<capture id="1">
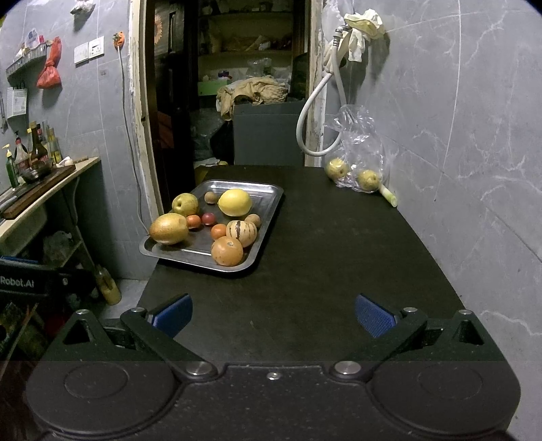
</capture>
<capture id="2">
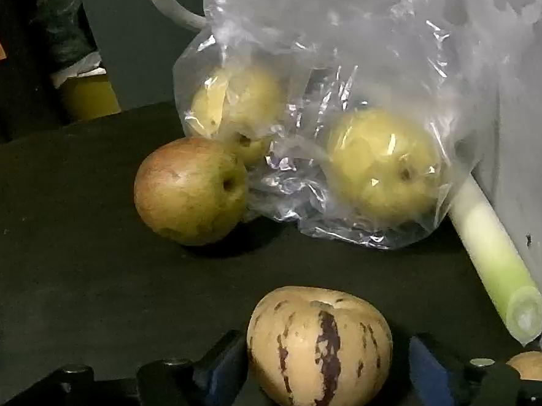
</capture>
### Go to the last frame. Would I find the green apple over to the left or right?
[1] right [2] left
1

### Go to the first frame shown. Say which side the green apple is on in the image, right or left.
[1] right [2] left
2

